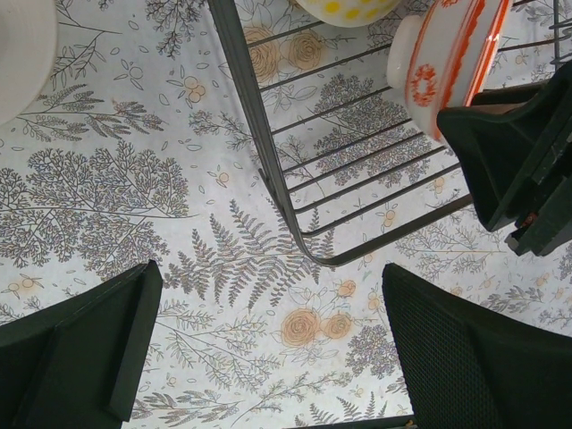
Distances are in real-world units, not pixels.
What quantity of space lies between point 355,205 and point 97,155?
0.213 metres

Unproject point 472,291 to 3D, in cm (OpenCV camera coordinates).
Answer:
(20.8, 8.7, 43.4)

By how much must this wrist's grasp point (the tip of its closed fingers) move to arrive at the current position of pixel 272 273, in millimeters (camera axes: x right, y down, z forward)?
(-6, 30, 184)

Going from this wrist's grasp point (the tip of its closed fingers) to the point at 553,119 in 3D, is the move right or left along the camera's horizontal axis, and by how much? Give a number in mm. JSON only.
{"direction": "right", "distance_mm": 100}

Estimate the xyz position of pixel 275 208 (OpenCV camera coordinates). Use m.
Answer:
(-0.009, -0.005, 0.319)

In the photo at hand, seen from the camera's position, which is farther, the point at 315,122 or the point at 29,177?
the point at 315,122

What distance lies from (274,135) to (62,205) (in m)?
0.162

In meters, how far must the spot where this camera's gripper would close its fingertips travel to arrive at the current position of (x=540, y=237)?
0.119

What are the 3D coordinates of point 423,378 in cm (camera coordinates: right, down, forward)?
(3.8, 4.6, 10.8)

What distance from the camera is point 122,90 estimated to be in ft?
0.838

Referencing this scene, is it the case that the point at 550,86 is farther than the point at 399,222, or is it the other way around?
the point at 399,222

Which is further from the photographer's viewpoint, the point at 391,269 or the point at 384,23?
the point at 384,23

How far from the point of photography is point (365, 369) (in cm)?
40.3

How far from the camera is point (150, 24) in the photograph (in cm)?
25.2

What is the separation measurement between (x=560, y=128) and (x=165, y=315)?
0.281 meters

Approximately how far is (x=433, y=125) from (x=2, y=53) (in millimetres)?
267

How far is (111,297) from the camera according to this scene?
0.103 metres

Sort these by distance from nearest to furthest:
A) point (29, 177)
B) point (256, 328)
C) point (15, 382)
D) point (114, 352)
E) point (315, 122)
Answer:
point (15, 382) < point (114, 352) < point (29, 177) < point (315, 122) < point (256, 328)

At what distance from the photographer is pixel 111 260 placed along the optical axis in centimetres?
28.0

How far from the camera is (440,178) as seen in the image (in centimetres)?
37.6

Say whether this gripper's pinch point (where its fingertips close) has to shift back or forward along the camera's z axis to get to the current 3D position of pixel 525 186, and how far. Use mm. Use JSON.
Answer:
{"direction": "forward", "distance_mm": 23}

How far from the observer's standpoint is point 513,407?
0.223ft

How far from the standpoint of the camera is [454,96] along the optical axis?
0.232 m

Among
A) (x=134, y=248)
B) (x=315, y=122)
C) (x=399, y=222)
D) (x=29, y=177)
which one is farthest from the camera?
(x=399, y=222)

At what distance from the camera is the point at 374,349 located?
40.1 centimetres

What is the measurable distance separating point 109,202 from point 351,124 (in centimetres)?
20.1

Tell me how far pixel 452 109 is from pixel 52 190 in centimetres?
25.9
